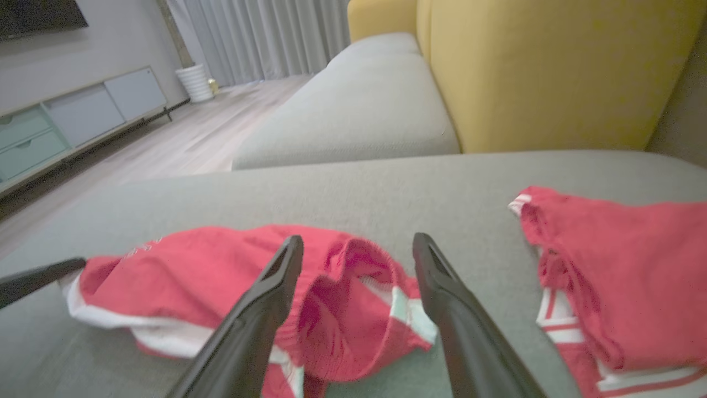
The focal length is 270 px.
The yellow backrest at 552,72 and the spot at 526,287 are 39.0 centimetres apart.
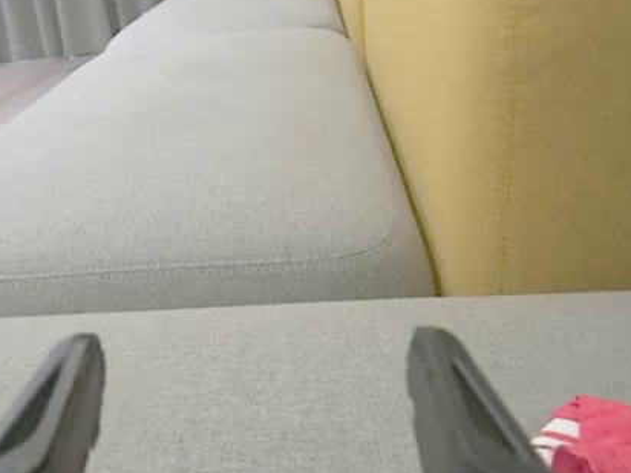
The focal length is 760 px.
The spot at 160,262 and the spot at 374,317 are 24.1 centimetres apart.
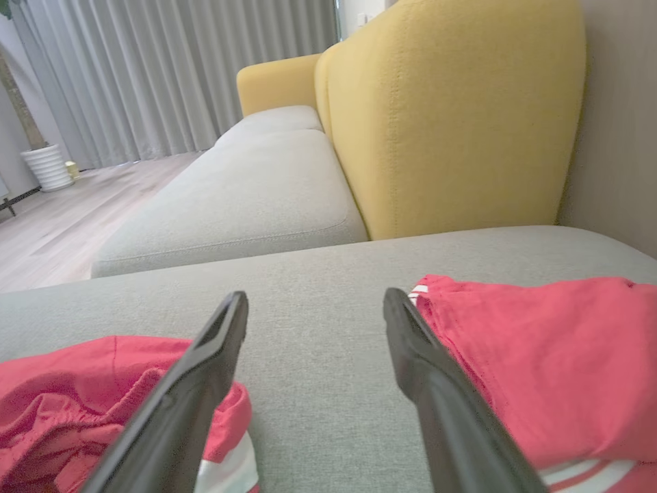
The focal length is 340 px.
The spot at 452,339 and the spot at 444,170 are 36.4 centimetres apart.
